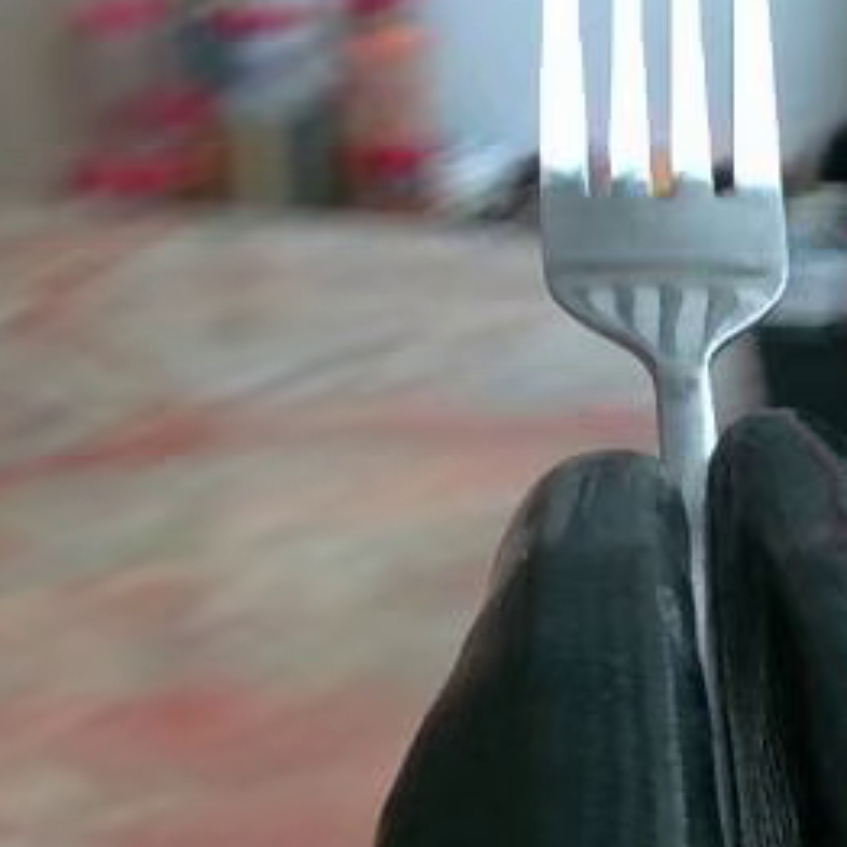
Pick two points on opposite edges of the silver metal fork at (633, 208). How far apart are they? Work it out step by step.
Physical span ≈ 2.4 cm
Endpoints: (540, 215), (779, 198)
Span in the image = √((779 - 540)² + (215 - 198)²) = 240 px
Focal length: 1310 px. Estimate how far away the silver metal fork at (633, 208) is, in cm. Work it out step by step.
Distance from the camera = focal length × physical span / span in the image = 1310 × 2.4 / 240 = 13.1 cm
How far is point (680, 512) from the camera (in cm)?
8.7
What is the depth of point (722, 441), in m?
0.099
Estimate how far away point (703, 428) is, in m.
0.114
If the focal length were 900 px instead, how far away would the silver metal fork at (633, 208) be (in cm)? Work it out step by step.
Distance from the camera = focal length × physical span / span in the image = 900 × 2.4 / 240 = 9.0 cm
